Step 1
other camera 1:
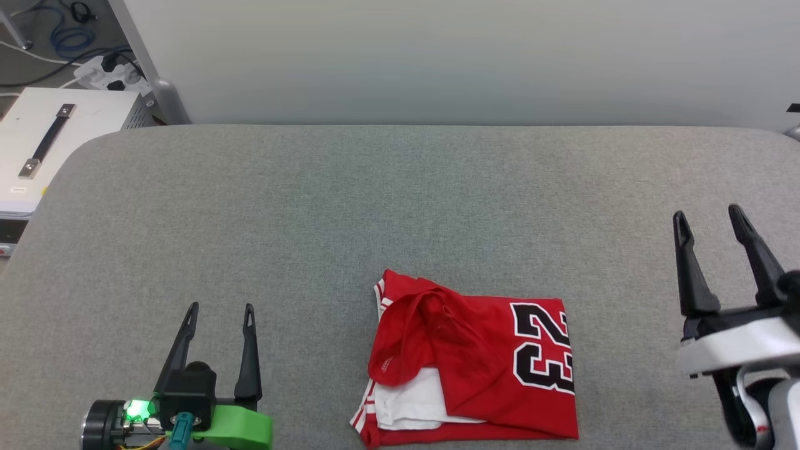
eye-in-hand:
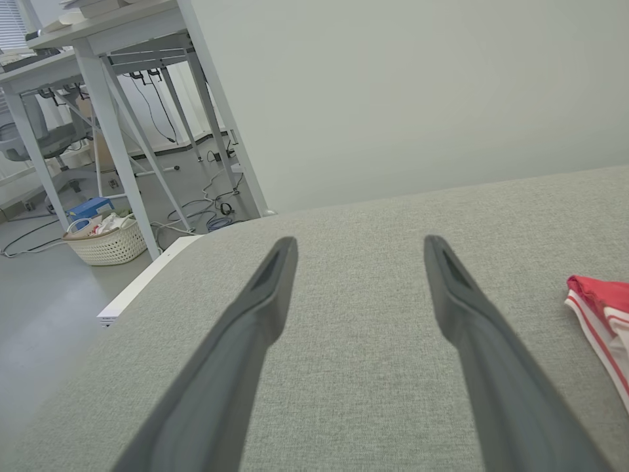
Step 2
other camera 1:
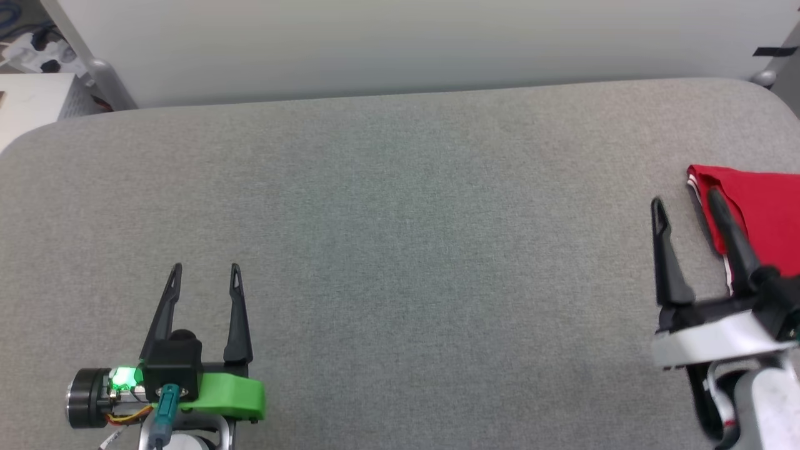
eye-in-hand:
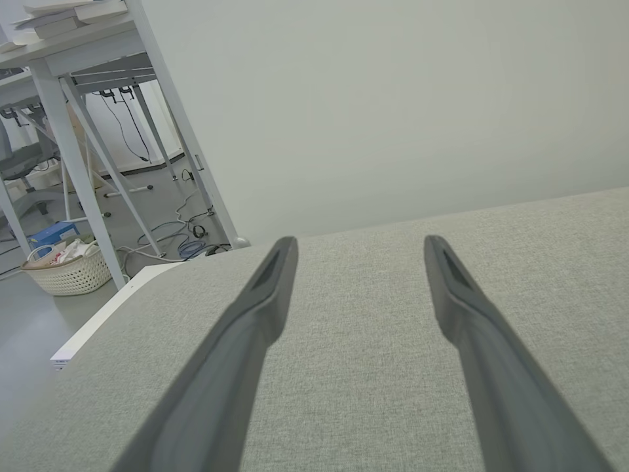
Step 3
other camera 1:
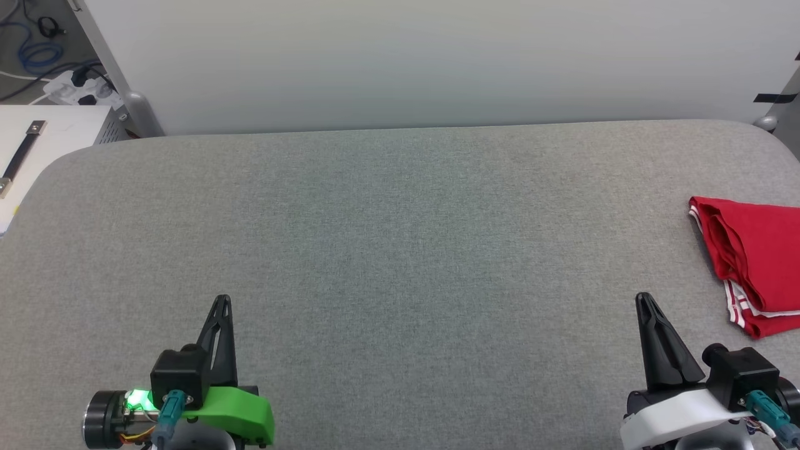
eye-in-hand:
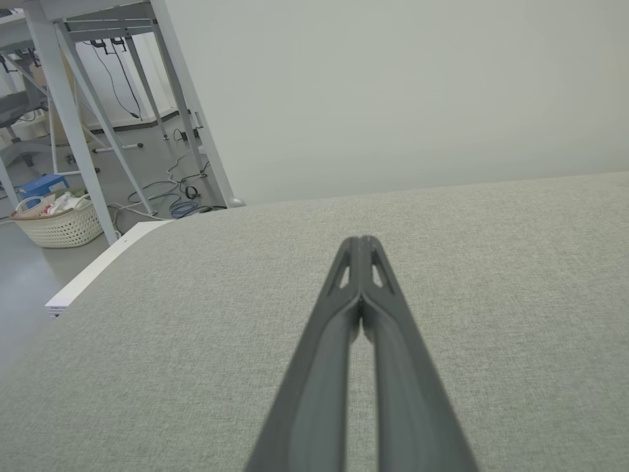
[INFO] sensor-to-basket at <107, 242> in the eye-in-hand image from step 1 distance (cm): 140.7
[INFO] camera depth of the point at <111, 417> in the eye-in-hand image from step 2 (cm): 28.7
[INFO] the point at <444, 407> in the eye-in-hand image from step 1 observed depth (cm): 20.2
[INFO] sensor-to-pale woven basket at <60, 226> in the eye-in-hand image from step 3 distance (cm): 132.5
